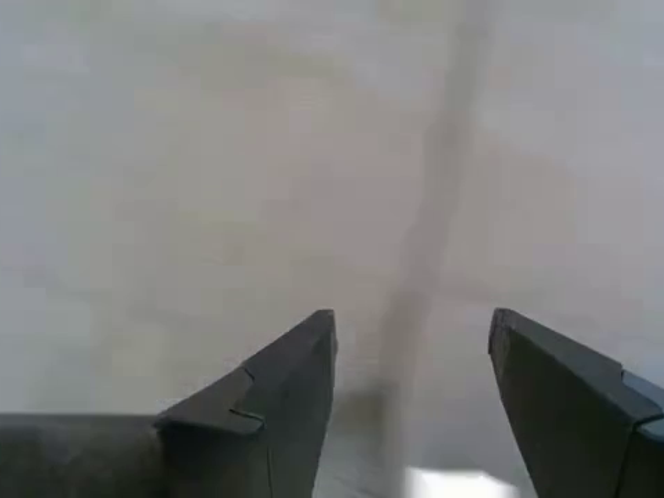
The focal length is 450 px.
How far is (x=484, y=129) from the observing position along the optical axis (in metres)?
0.222

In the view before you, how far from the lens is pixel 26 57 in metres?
0.211

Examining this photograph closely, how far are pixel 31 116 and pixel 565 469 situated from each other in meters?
0.239

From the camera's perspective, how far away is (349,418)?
0.195 m

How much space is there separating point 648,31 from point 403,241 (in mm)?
188

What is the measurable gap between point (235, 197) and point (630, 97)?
214 millimetres

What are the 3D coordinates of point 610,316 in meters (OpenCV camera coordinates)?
(0.138, 0.033, 0.211)

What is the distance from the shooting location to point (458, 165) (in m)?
0.218

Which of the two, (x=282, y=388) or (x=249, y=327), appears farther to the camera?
(x=249, y=327)

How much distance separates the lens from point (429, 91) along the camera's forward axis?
0.223 m

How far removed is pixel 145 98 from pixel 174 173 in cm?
3.8

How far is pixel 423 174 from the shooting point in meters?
0.216

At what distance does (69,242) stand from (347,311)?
0.408 feet

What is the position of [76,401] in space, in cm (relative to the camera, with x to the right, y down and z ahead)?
(-10.5, 6.3, 18.9)

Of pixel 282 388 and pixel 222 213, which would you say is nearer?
pixel 282 388

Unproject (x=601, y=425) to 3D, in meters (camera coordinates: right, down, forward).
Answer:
(0.037, 0.025, 0.059)

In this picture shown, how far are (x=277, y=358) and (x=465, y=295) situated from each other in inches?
5.85

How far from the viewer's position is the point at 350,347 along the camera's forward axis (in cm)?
20.0

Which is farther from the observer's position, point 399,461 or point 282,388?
point 399,461

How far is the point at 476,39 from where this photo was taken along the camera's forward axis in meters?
0.229

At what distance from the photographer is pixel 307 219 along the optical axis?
0.208 m
